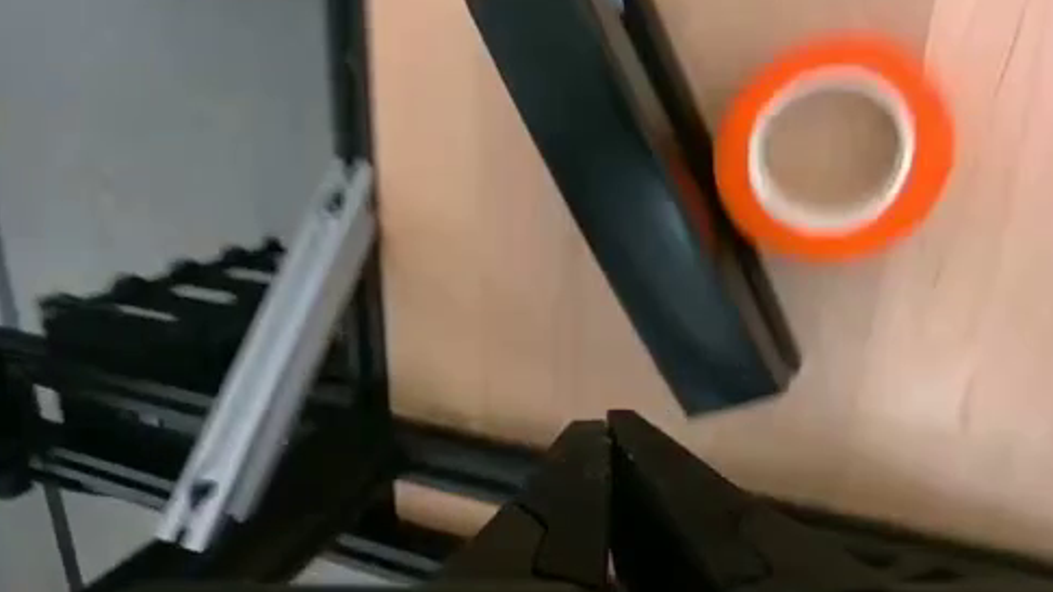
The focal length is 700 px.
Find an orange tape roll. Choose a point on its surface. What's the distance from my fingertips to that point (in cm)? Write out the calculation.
Where the fingertips would meet: at (601, 438), depth ~ 10.9 cm
Orange tape roll: at (850, 63), depth ~ 18.1 cm
Forward = object depth - fingertip depth = 18.1 - 10.9 = 7.2 cm
Right of the fingertips ~ 7.2 cm
Down from the fingertips ~ -8.5 cm
Straight-line distance = sqrt(forward**2 + right**2 + down**2) = sqrt(7.2**2 + 7.2**2 + (-8.5)**2) = 13.3 cm
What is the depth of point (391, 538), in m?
0.302
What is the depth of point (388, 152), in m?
0.269
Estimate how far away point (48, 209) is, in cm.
133.0
